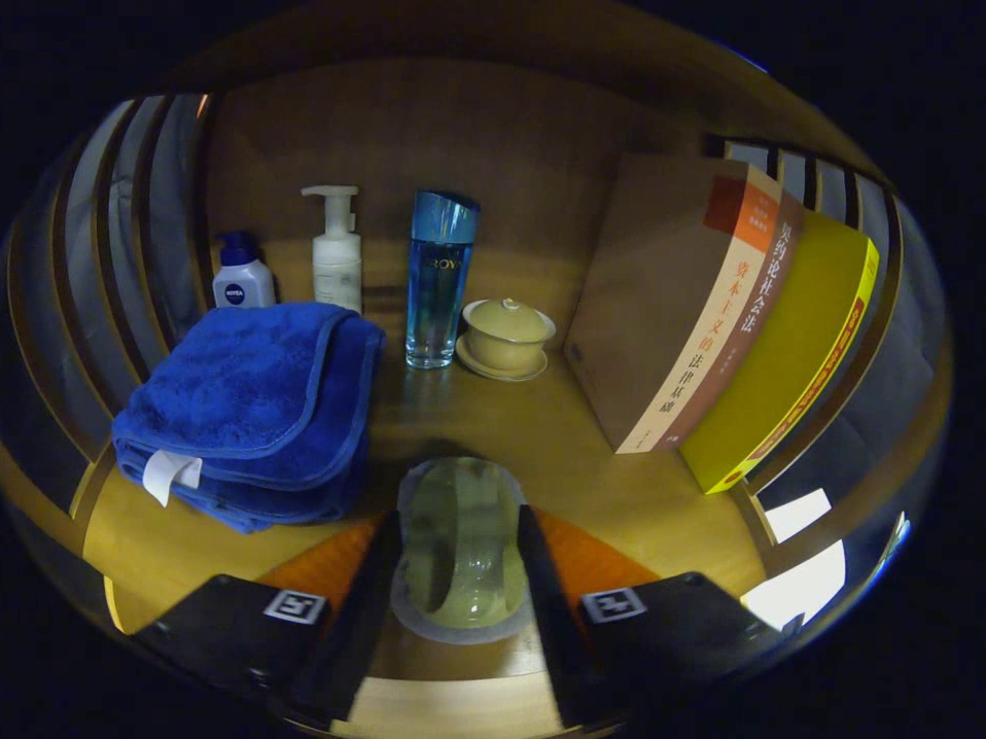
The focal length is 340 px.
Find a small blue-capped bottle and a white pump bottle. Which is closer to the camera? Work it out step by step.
Small blue-capped bottle: at (445, 214), depth ≈ 22.5 cm
White pump bottle: at (336, 258), depth ≈ 27.2 cm
Depths: 22.5 < 27.2
Answer: small blue-capped bottle
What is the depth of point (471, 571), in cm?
11.4
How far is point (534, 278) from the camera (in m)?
0.330
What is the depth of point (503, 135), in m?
0.224
